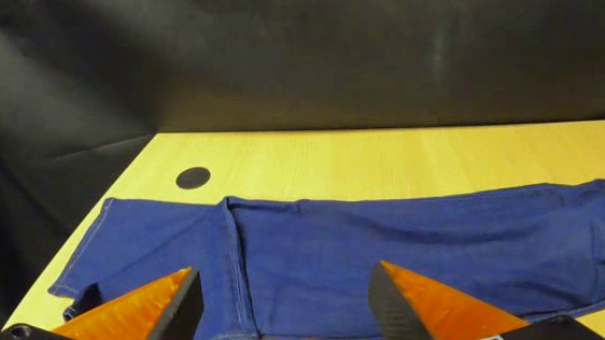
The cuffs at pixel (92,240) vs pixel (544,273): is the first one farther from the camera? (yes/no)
Yes
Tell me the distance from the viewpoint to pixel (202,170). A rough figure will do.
20 inches
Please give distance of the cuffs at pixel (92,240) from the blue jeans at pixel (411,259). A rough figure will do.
16 inches
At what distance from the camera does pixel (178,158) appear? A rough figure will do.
22 inches
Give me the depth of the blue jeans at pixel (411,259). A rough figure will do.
13 inches
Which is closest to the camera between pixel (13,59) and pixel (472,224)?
Pixel (472,224)
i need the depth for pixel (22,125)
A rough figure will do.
23 inches
